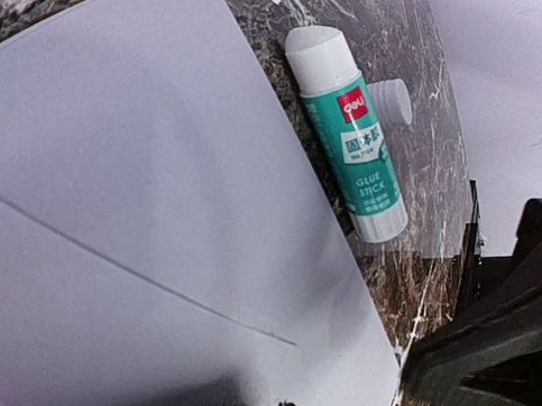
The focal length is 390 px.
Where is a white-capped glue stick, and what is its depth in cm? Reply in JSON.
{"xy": [333, 88], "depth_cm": 11.8}
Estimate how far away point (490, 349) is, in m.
0.08
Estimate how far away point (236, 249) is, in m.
0.10
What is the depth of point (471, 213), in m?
0.52
